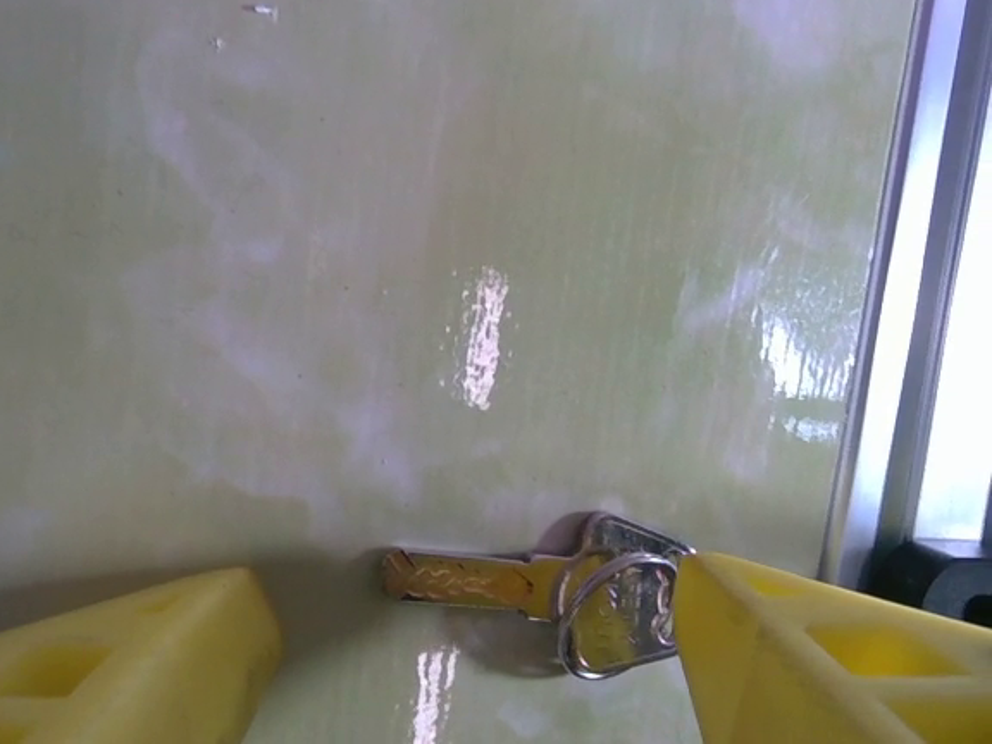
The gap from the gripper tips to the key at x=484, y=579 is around 0.3 inches.
